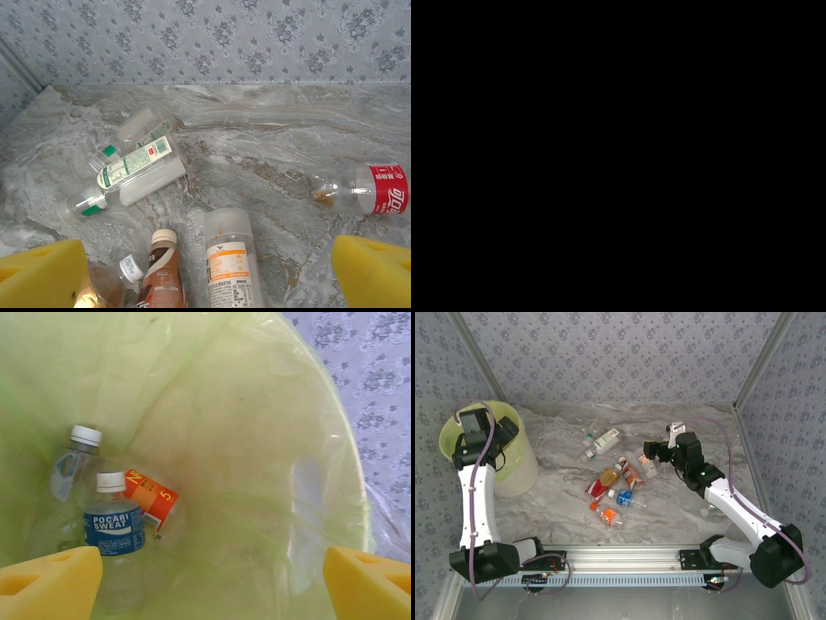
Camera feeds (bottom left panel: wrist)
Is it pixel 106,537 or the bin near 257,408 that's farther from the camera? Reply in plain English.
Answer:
Seen from the camera, of pixel 106,537 and the bin near 257,408 the further one is pixel 106,537.
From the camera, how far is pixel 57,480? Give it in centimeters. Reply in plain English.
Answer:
The distance between the lens and pixel 57,480 is 28.9 centimeters.
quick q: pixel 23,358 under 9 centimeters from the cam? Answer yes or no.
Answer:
no
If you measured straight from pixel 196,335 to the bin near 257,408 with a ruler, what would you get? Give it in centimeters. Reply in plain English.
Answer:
Between pixel 196,335 and the bin near 257,408, the distance is 7.1 centimeters.
